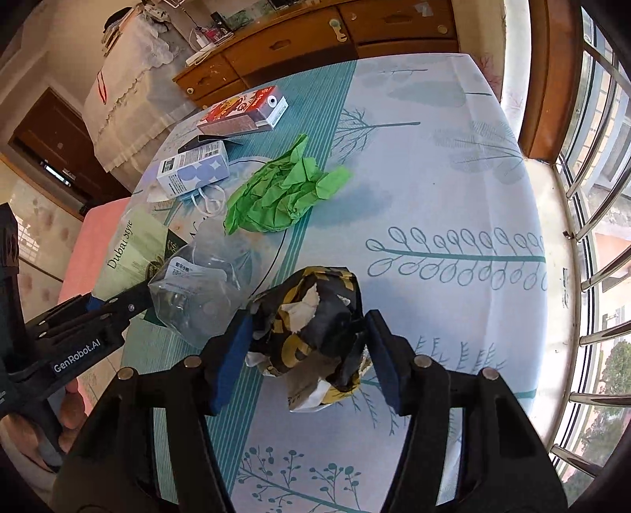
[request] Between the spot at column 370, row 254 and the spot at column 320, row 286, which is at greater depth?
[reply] The spot at column 370, row 254.
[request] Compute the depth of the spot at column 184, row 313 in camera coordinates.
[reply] ~136 mm.
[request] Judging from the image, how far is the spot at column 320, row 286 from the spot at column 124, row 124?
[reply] ~1745 mm.
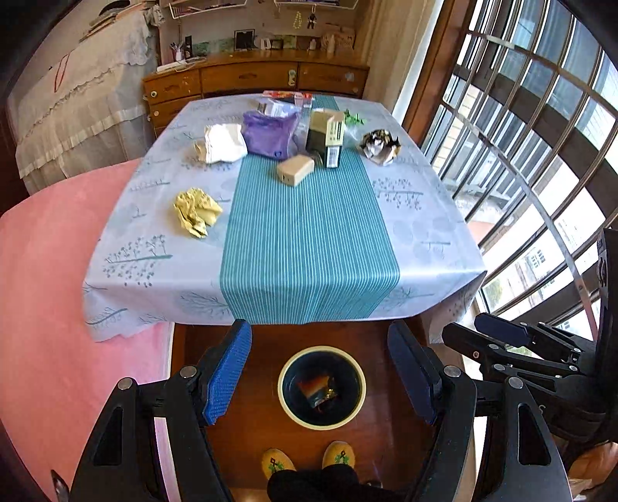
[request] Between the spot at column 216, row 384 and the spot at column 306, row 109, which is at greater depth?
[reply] The spot at column 306, row 109.
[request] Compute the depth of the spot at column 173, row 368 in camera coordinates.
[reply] ~572 mm.
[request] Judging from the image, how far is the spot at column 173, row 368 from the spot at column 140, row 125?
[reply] ~1341 mm.
